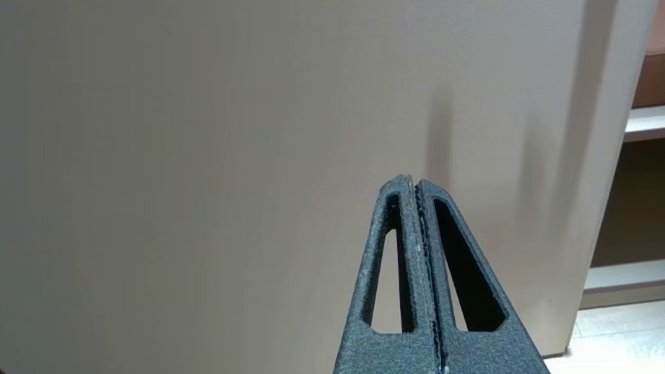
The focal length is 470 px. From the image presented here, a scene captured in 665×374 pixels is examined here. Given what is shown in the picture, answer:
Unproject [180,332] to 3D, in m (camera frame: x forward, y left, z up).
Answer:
(0.738, 0.235, -0.228)

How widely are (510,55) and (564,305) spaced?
45.3 cm

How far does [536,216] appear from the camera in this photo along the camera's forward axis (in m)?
0.613

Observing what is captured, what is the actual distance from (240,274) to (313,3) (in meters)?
0.380

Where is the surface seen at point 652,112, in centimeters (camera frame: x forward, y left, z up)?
(64.8, -46.9, 11.0)

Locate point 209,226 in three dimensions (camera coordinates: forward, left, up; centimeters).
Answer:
(61.2, 15.4, -5.1)

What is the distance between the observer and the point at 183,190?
577 millimetres

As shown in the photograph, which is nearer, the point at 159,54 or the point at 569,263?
the point at 159,54

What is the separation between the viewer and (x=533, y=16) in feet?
1.499

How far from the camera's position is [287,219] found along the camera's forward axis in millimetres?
607

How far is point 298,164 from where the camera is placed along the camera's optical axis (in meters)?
0.557

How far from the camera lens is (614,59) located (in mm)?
483

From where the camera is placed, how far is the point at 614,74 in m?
0.494

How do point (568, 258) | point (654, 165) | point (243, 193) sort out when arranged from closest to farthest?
point (243, 193)
point (568, 258)
point (654, 165)

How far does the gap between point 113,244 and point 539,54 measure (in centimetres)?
56.2

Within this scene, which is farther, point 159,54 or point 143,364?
point 143,364

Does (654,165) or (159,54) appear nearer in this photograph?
(159,54)

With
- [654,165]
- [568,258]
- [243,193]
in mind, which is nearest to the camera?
[243,193]

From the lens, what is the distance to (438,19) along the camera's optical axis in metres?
0.458

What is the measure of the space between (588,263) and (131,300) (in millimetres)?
677

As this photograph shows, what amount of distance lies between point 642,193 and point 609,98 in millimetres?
652

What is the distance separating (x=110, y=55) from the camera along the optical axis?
0.480 metres

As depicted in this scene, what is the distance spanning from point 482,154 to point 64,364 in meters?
0.738
